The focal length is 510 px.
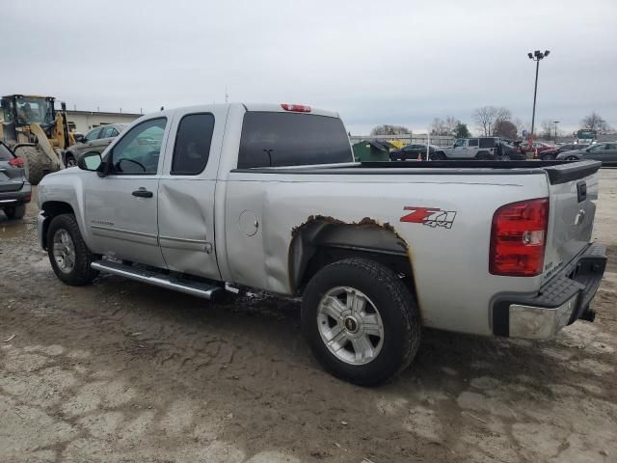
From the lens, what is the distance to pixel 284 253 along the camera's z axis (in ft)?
11.7

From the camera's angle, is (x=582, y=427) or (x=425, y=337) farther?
(x=425, y=337)

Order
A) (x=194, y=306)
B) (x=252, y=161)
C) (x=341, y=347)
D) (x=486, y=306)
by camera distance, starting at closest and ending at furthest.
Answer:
(x=486, y=306)
(x=341, y=347)
(x=252, y=161)
(x=194, y=306)

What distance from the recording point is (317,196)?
11.0 ft

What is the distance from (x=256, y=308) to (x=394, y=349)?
2182 millimetres

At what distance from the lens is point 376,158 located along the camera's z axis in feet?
57.6

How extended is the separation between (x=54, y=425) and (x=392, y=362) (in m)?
2.05

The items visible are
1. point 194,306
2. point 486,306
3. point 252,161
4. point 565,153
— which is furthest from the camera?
point 565,153

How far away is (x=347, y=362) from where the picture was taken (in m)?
3.38

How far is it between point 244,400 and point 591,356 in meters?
2.62

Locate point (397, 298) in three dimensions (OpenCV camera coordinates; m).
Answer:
(0.54, 0.41, 3.07)

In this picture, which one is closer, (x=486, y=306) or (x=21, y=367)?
(x=486, y=306)

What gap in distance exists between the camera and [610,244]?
7422mm

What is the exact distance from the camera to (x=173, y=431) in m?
2.92

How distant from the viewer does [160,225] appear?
4367 millimetres

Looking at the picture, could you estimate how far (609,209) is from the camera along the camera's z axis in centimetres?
1090

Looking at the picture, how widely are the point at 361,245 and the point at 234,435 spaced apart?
1432mm

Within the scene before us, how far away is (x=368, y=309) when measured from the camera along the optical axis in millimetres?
3287

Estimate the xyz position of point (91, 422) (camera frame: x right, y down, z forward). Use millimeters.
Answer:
(-1296, 1135, 3016)

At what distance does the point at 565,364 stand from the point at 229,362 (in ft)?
8.13

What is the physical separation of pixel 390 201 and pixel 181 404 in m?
1.83

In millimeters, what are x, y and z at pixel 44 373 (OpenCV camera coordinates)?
(-1898, 1024, 3641)

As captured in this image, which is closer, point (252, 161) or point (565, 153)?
point (252, 161)
